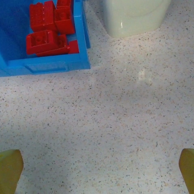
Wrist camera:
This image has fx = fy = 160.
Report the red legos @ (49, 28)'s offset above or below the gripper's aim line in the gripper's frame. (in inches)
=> up by 2
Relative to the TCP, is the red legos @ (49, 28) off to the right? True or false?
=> false
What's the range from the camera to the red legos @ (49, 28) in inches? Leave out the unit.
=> 13
